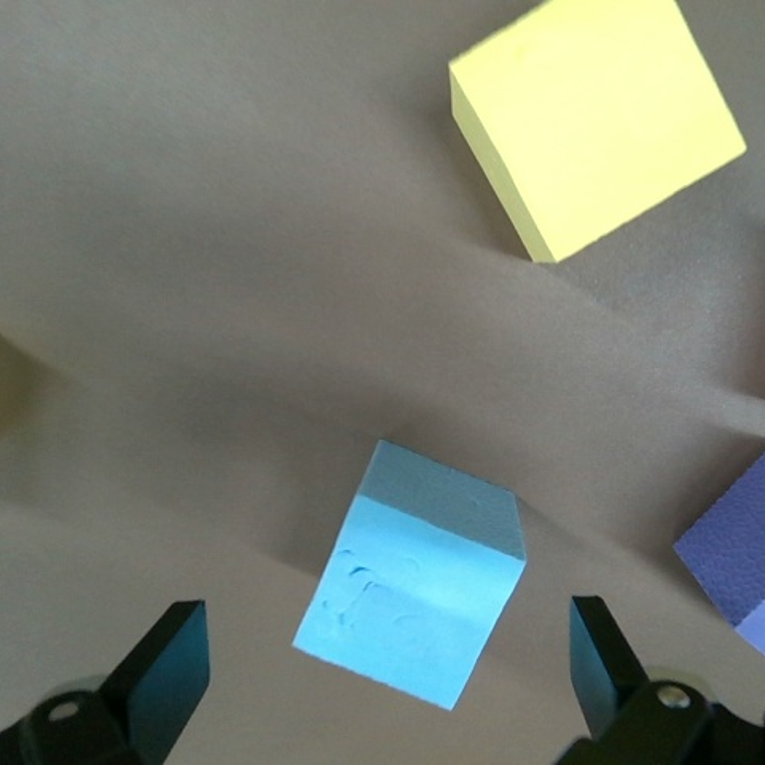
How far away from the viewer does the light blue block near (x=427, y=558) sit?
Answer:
19.8cm
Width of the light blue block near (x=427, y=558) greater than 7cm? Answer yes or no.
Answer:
No
